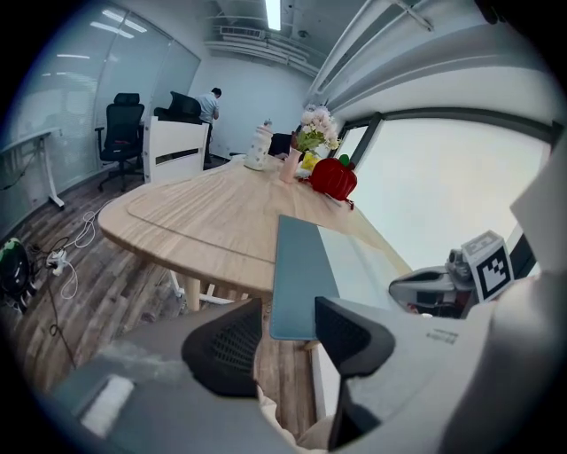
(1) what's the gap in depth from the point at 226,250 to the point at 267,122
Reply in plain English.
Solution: It's 10.5 inches deeper.
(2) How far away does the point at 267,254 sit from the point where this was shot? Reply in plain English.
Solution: Close to 6.6 inches.
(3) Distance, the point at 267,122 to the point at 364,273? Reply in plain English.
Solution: roughly 21.6 inches
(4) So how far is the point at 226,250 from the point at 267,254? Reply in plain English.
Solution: Somewhere around 2.0 inches.
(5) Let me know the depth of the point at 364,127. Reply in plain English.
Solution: Somewhere near 55.1 inches.
